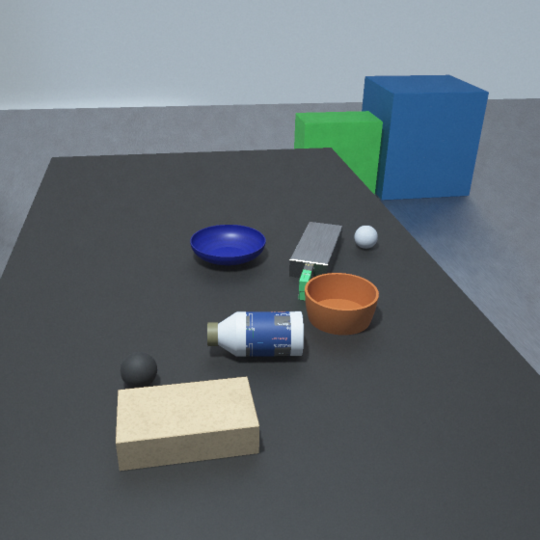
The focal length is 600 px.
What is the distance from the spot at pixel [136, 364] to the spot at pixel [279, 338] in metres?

roughly 0.174 m

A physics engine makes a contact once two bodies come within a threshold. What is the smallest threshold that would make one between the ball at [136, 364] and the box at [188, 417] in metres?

roughly 0.032 m

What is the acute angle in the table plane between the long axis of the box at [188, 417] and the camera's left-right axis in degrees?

roughly 11 degrees

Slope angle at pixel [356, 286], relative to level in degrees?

roughly 83 degrees

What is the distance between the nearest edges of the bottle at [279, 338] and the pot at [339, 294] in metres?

roughly 0.032 m

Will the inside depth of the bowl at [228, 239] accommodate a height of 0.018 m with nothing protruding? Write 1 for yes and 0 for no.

1

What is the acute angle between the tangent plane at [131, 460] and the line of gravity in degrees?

roughly 0 degrees

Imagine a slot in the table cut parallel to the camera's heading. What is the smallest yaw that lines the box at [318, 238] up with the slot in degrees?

roughly 14 degrees

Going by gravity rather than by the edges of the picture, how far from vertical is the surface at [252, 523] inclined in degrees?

roughly 90 degrees

